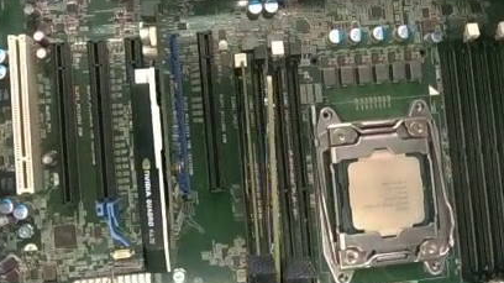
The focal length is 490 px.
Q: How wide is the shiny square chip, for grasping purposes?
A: About 0.044 m across.
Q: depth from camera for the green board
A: I'd estimate 0.293 m.
